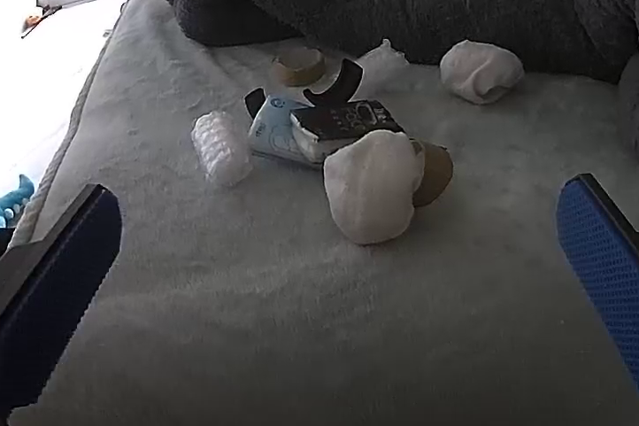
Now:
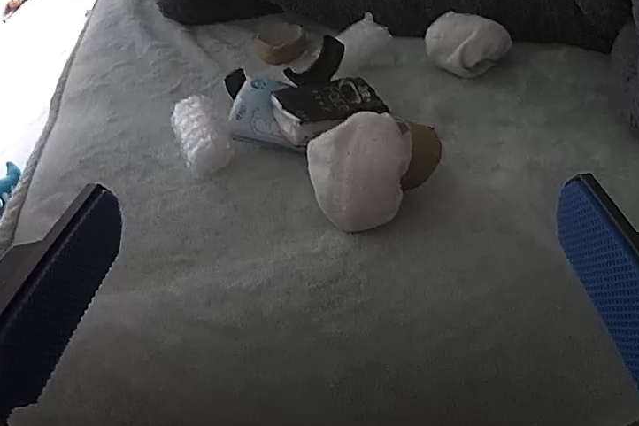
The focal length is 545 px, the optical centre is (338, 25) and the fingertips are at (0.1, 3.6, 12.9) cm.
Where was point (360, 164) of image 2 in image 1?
[375, 179]
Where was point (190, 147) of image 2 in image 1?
[210, 159]
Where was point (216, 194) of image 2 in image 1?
[234, 205]
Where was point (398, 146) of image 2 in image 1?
[412, 163]
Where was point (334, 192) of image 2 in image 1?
[348, 205]
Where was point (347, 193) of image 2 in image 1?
[361, 206]
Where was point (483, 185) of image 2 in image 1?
[492, 206]
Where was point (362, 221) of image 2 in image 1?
[374, 234]
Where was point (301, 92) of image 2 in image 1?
[319, 112]
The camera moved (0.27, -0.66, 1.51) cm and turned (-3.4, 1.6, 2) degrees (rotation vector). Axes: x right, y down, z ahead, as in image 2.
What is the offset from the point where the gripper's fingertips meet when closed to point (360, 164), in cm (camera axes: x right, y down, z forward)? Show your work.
Same point in image 1: (375, 179)
Lens distortion: too large to triangulate
Depth by eye ≈ 28.3 cm
Right of the camera ≈ 1.2 cm
Down from the camera ≈ 7.4 cm
From the fingertips = (right, down, depth) − fingertips = (1.2, 7.4, 28.3) − (0.1, 3.6, 12.9) = (1.1, 3.8, 15.4) cm
Would the fingertips close on that exact spot? no
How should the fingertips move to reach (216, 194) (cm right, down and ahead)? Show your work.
Same point in image 1: (234, 205)
Lens distortion: too large to triangulate
Depth by eye ≈ 33.8 cm
Right of the camera ≈ -8.0 cm
Down from the camera ≈ 11.0 cm
From the fingertips = (right, down, depth) − fingertips = (-8.0, 11.0, 33.8) − (0.1, 3.6, 12.9) = (-8.1, 7.4, 20.9) cm
Would the fingertips close on that exact spot? no
